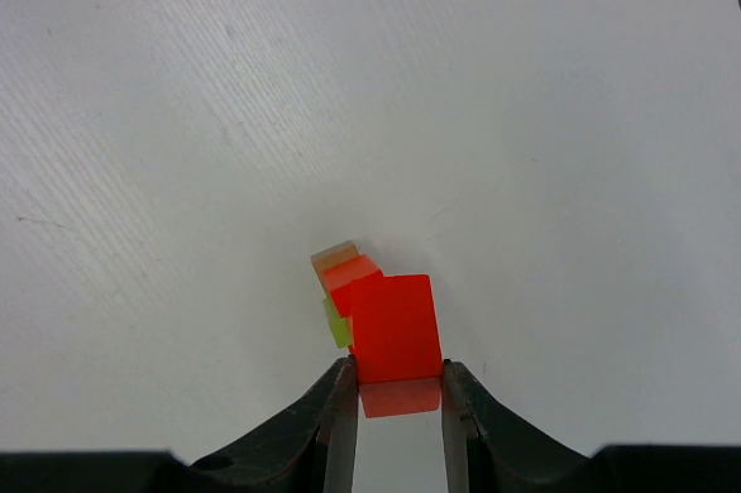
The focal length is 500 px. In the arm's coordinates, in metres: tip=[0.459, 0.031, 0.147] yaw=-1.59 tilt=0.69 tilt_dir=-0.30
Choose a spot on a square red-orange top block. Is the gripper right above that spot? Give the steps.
Square red-orange top block: pixel (396, 340)
Going straight down, the gripper lands at: (399, 370)
Gap right in the picture ≈ 0.000 m
Gap up in the picture ≈ 0.008 m
Picture right, in the arm's axes = (cos(yaw), sin(yaw)) = (cos(-1.59), sin(-1.59)) = (-0.019, -1.000)
Picture up, in the arm's axes = (-sin(yaw), cos(yaw)) = (1.000, -0.019)
Move = gap right × picture right + gap up × picture up = 0.000 × (-0.019, -1.000) + 0.008 × (1.000, -0.019) = (0.008, 0.000) m
New position = tip + move = (0.459, 0.031) + (0.008, 0.000) = (0.467, 0.031) m
Length of the move = √(0.008² + 0.000²) = 0.008 m
Lined up (within 0.02 m)? 0.008 < 0.02, so yes
